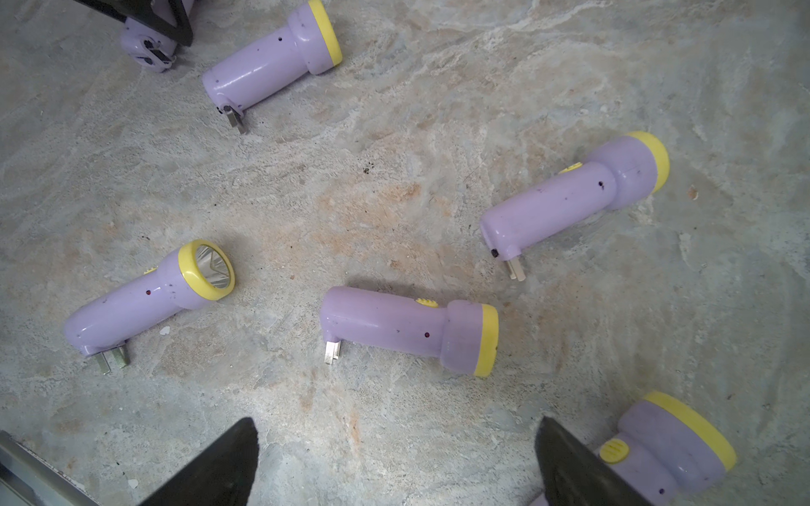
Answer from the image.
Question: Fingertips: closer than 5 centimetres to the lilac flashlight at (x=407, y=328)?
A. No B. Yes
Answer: A

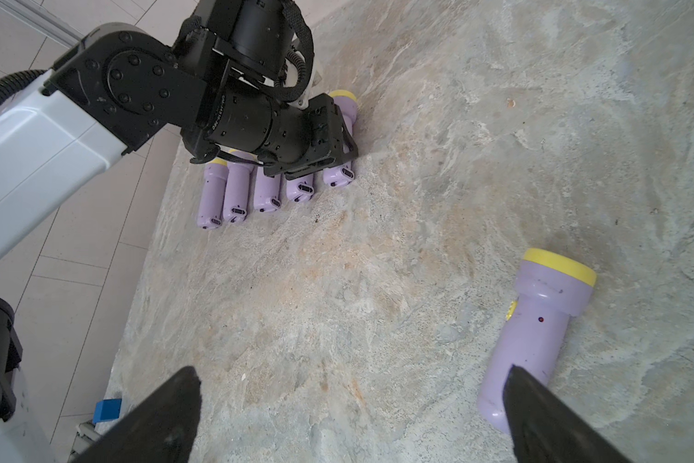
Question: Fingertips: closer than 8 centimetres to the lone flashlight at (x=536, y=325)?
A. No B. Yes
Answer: A

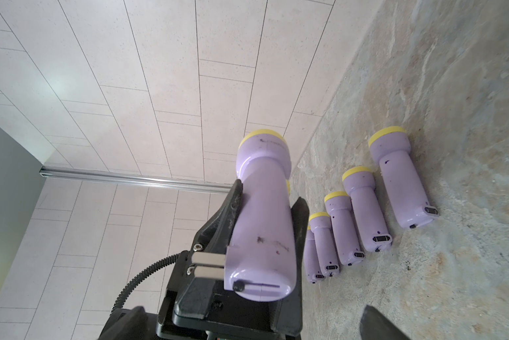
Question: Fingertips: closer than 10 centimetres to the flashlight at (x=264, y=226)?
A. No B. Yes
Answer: B

